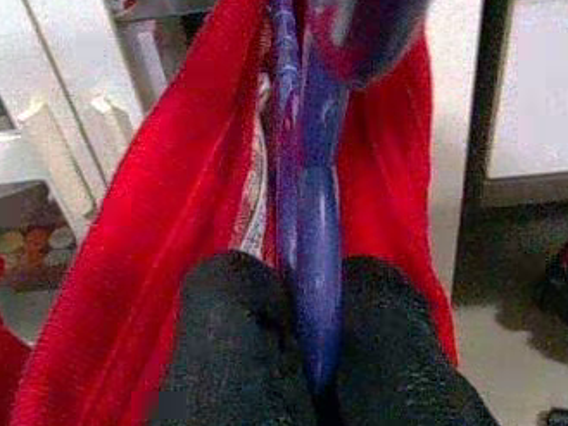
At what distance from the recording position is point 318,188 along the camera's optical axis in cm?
8.9

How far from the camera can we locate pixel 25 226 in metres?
1.060

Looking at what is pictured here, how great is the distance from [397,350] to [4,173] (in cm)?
72.0

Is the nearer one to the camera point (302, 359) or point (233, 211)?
point (302, 359)

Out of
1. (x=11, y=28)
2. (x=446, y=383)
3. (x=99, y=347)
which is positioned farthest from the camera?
(x=11, y=28)

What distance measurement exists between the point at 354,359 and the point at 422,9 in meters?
0.035

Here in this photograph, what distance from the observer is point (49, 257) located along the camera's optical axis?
1.029 metres

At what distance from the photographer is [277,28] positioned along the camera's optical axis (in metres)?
0.117

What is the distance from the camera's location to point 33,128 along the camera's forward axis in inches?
25.72

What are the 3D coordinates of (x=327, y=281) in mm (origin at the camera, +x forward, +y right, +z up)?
(81, 5, -8)

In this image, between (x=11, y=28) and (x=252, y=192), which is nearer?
(x=252, y=192)

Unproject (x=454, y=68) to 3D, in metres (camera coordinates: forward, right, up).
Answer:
(0.615, 0.146, 0.125)

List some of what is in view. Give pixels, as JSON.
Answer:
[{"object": "blue hanger", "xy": [309, 185]}]

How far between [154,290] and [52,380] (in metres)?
0.020

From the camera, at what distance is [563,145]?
2.311 feet

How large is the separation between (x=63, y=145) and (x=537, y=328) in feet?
2.306

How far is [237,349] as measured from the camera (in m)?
0.067

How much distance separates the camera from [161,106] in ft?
0.365
